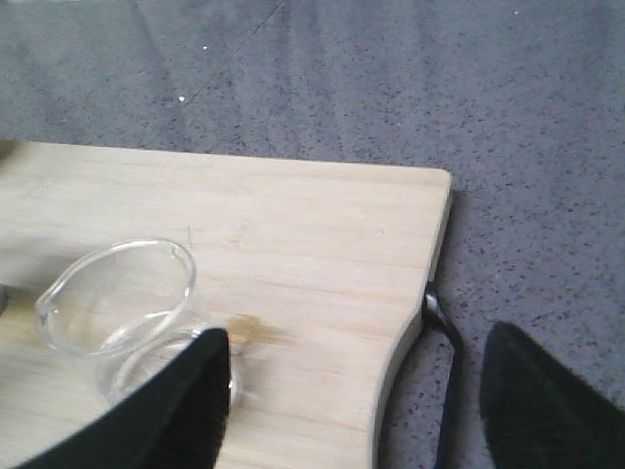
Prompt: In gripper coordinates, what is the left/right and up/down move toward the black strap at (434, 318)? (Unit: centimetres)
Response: The in-plane displacement from the gripper axis to the black strap at (434, 318) amounts to 3.1 cm right and 5.6 cm down.

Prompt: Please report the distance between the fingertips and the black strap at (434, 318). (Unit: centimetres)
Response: The gap between the jaw tips and the black strap at (434, 318) is about 12.7 cm.

